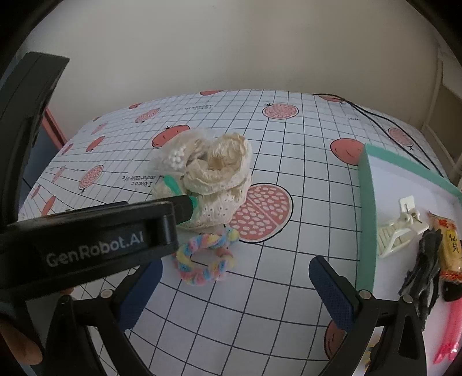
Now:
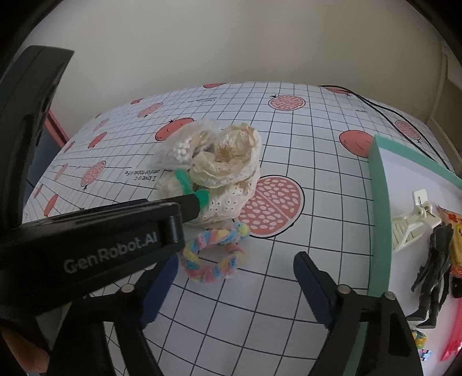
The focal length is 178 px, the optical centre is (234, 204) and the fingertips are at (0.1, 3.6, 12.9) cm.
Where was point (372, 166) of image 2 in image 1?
[361, 173]
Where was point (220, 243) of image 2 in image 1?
[211, 247]
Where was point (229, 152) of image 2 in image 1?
[222, 160]
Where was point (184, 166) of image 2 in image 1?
[178, 173]
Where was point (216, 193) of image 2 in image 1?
[209, 199]
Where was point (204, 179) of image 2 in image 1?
[197, 186]
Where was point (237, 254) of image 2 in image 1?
[226, 258]
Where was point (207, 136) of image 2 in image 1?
[201, 144]
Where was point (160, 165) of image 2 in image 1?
[157, 171]
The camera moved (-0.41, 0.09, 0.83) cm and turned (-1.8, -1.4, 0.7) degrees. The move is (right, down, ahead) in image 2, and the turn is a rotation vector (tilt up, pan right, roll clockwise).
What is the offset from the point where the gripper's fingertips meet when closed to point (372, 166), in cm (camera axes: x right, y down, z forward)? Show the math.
In image 1: (361, 173)
Lens distortion: too large to triangulate
Depth by eye ≈ 15.1 cm
Right of the camera ≈ 15.4 cm
Down from the camera ≈ -4.2 cm
From the fingertips = (right, down, depth) - fingertips = (15.4, -4.2, 15.1) - (0.1, 3.6, 12.9) = (15.3, -7.8, 2.2) cm
Would closing now pinch that exact spot? no
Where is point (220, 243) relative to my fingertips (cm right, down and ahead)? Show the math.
In image 1: (211, 247)
Lens distortion: small
With the camera's turn undone = (211, 247) rotated by (1.8, 1.4, -0.7) degrees = (216, 241)
Shift in x = 216 - 220 = -4 px, too small to triangulate
Depth by eye ≈ 12.3 cm
Right of the camera = (x - centre x) · depth / focal length = (220 - 234) · 12.3 / 178 = -1.0 cm
Down from the camera = (y - centre y) · depth / focal length = (243 - 204) · 12.3 / 178 = 2.7 cm
From the fingertips = (right, down, depth) - fingertips = (-1.0, 2.7, 12.3) - (0.1, 3.6, 12.9) = (-1.1, -0.9, -0.6) cm
Would closing now pinch that exact spot? maybe
